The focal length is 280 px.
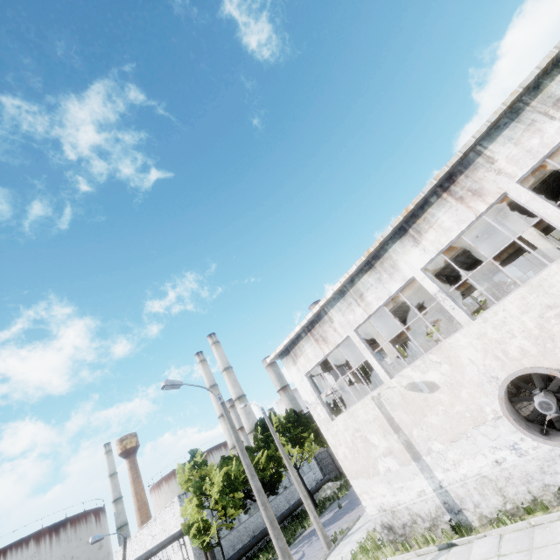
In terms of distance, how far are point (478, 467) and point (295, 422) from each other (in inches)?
943

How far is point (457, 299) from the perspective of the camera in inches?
1032

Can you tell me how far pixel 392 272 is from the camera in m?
12.1

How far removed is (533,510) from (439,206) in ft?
34.5

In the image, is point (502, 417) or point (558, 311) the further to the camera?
point (502, 417)

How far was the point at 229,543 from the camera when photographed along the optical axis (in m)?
27.5

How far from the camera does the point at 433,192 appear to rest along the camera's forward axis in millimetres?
11031

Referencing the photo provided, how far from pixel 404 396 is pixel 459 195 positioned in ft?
27.1

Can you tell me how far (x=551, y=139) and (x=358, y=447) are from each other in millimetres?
13840

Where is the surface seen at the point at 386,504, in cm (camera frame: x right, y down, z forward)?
(462, 974, 1216)

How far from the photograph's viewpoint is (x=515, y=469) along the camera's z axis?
920 cm

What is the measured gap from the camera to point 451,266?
74.4ft

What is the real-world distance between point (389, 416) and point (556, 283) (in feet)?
25.4

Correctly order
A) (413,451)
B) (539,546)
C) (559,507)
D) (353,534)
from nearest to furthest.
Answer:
(539,546) → (559,507) → (413,451) → (353,534)

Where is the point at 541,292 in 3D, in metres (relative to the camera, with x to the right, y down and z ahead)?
(8.24, 0.40, 8.84)

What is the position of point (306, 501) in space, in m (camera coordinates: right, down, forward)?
(1.69, 14.06, 17.75)

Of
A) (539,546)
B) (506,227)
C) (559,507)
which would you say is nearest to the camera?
(539,546)

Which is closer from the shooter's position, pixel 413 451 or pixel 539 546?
pixel 539 546

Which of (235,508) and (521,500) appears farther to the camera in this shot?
(235,508)

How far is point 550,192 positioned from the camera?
2077 cm

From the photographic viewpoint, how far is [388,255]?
12258 millimetres

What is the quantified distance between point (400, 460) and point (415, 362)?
4.22m

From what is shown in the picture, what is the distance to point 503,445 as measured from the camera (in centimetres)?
942
